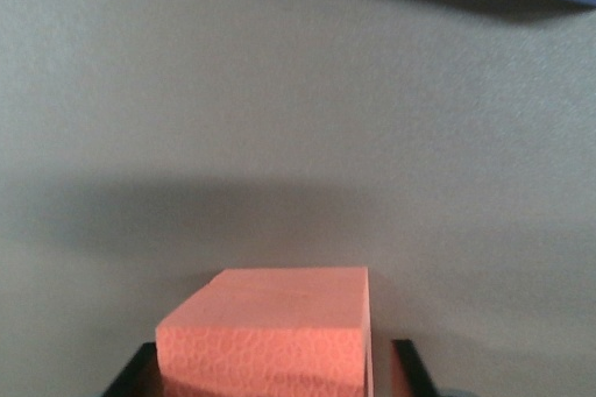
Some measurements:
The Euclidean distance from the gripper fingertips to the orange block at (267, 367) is 4.7 cm.
